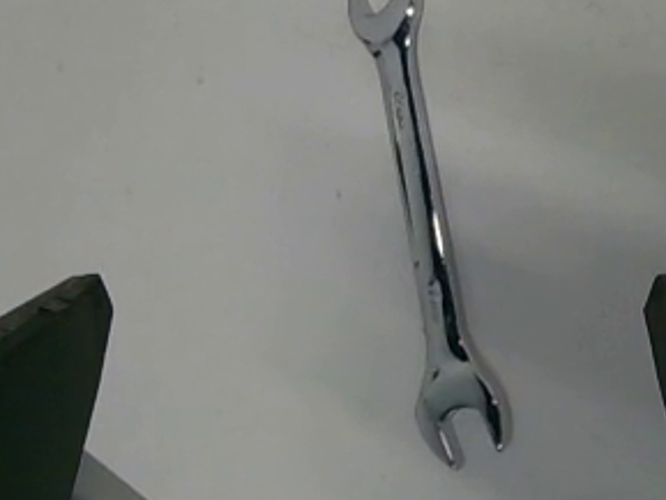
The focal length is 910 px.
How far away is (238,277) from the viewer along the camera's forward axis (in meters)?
0.325

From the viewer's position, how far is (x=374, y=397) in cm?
29.1

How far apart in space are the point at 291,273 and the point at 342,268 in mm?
22

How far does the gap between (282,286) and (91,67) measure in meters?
0.133

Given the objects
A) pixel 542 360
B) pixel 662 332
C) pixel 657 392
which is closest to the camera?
pixel 662 332

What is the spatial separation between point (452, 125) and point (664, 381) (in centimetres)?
13.6

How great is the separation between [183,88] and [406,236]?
0.113 meters

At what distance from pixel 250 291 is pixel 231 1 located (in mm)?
103

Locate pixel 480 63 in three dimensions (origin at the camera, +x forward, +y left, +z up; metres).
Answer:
(0.257, -0.043, 0.054)

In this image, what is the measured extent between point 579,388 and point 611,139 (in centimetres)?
6.8

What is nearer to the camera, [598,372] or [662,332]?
[662,332]

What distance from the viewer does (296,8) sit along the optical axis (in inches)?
11.79

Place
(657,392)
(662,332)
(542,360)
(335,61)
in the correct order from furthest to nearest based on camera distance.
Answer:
1. (335,61)
2. (542,360)
3. (657,392)
4. (662,332)

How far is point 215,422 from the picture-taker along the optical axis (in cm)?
33.8

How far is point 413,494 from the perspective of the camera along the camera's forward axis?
0.285 meters

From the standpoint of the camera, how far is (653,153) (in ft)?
0.746

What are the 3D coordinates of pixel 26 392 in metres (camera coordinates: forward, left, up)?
(0.121, 0.039, -0.018)

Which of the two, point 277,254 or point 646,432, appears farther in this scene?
point 277,254

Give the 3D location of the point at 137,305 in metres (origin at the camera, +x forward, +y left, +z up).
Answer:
(0.362, 0.076, -0.021)

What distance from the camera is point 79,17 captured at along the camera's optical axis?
1.230ft

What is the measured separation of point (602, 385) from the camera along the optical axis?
242 mm

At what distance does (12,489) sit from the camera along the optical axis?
0.118m

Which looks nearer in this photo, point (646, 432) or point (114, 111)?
point (646, 432)
